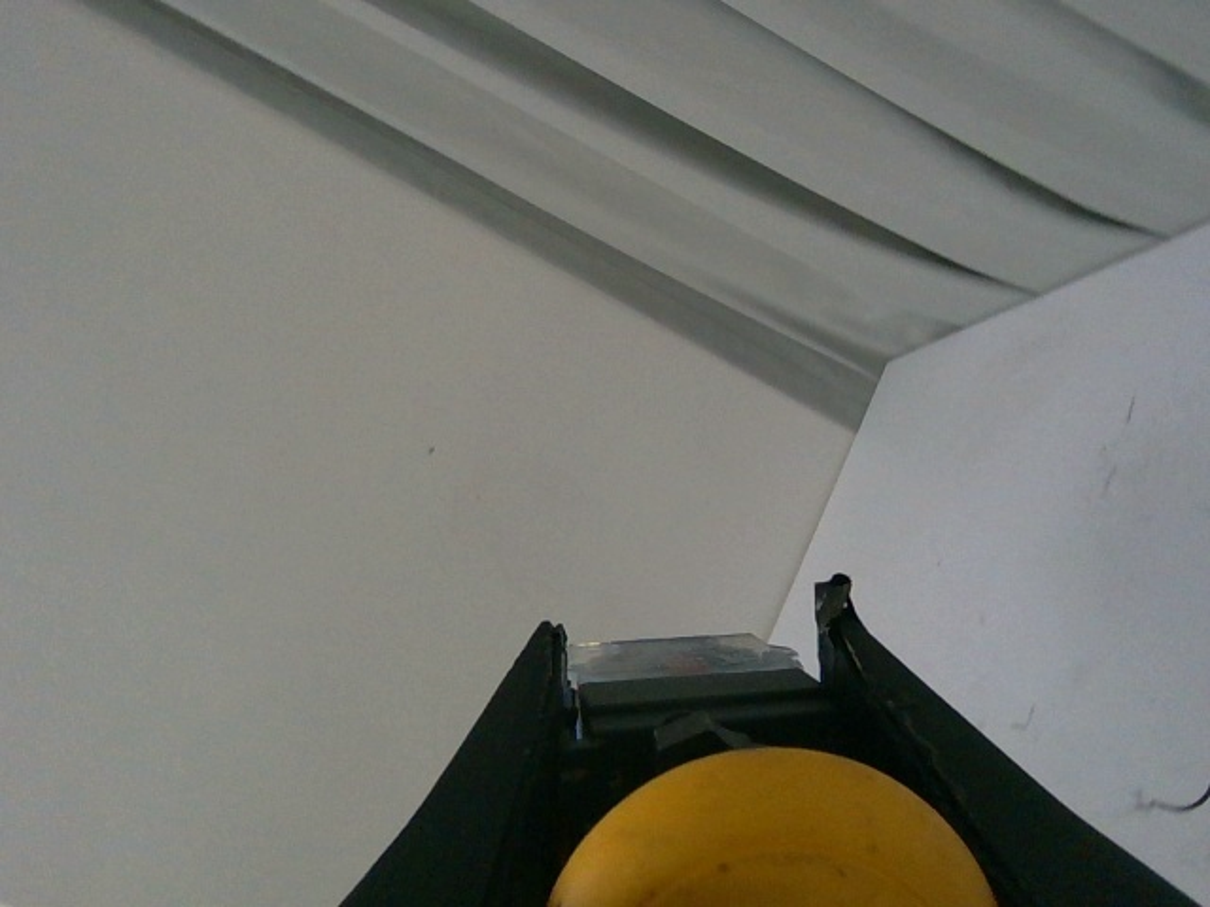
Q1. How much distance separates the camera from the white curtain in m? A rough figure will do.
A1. 0.58

